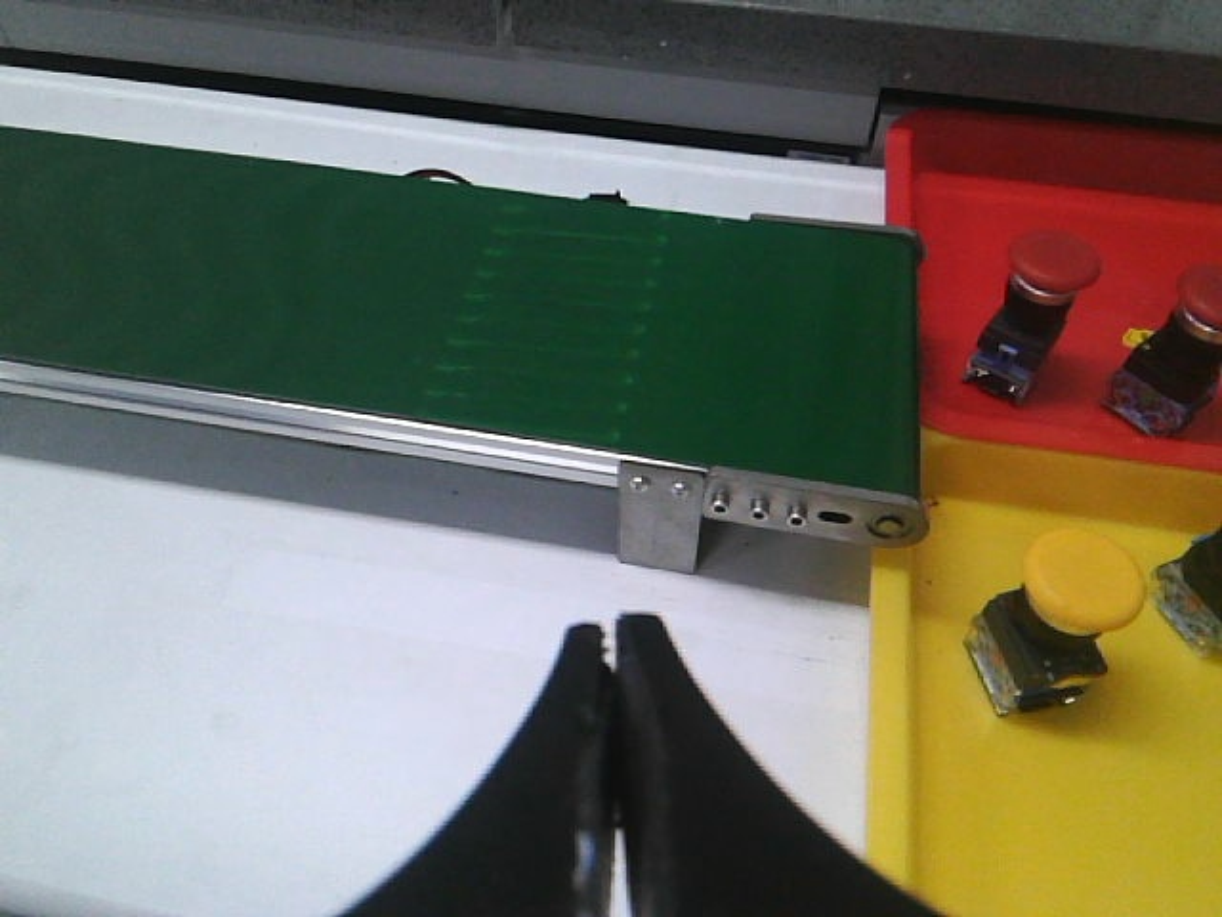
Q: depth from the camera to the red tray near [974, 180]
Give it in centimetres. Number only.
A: 56.6
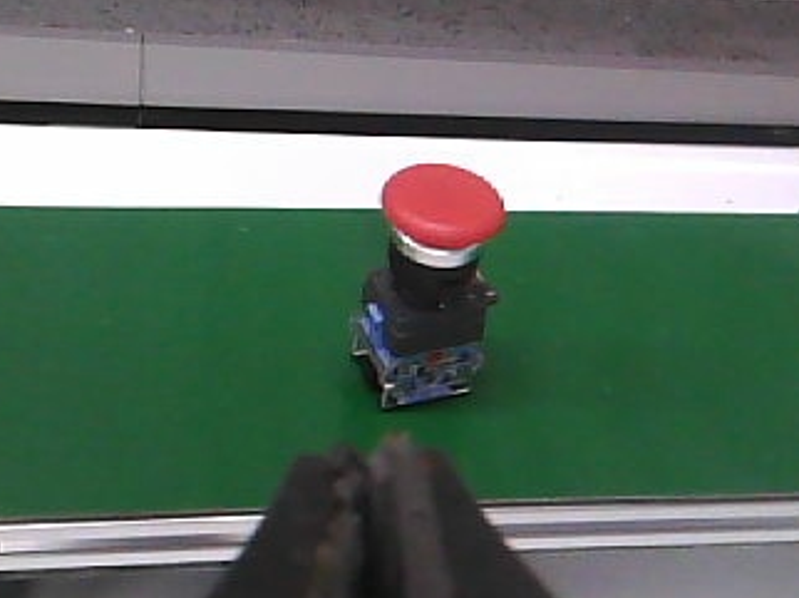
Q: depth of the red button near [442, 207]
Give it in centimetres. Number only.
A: 35.8
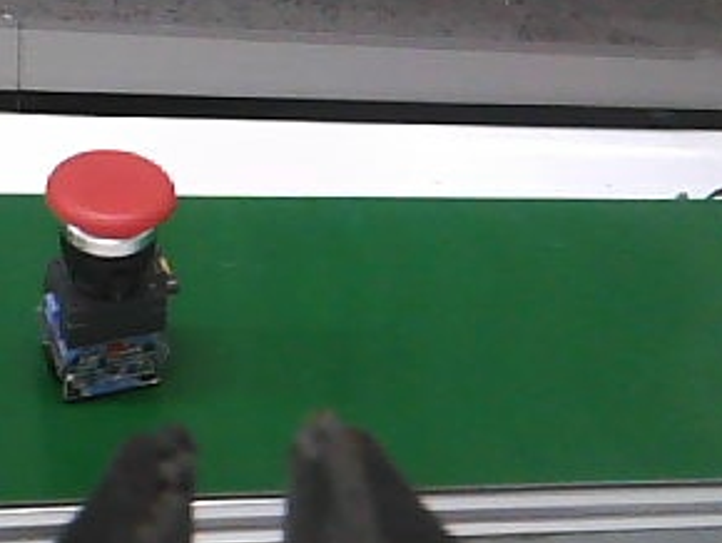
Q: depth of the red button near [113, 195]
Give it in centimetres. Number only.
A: 35.2
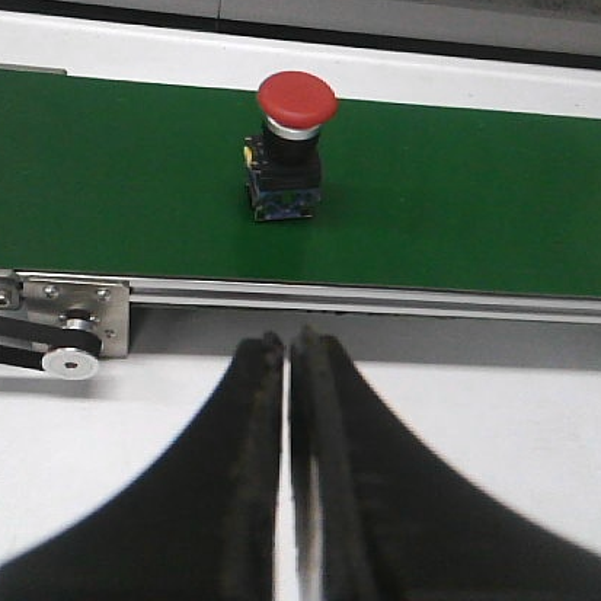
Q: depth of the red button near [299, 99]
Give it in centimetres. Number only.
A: 32.9
